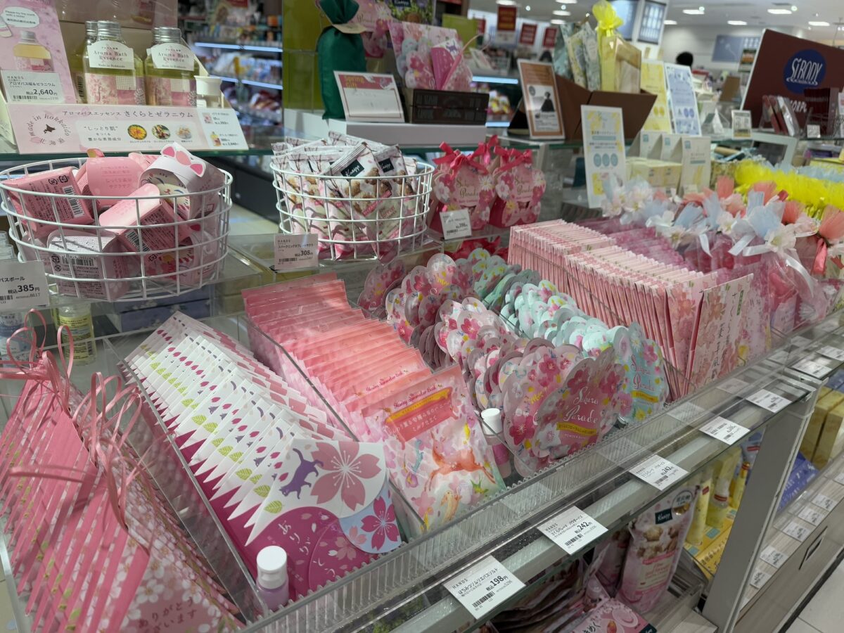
Measured point to point, the gift bag with ribbon at (x=465, y=183) and the product sign card at (x=603, y=150) are 41 cm apart.
In reality, the product sign card at (x=603, y=150) is 7 cm wide.
Measured point to point, the wooden display box at (x=604, y=98) and the sakura-patterned packet at (x=655, y=548) are 81 cm apart.
Of the wooden display box at (x=604, y=98) and the wire basket at (x=355, y=210), the one nearer the lens is the wire basket.
The estimated length of the product sign card at (x=603, y=150) is 17 cm.
A ruler laid along the wire basket at (x=355, y=210) would read about 17 cm.
The span of the gift bag with ribbon at (x=465, y=183) from edge to edge is 9 cm.
Taking its longest dimension, the gift bag with ribbon at (x=465, y=183) measures about 15 cm.
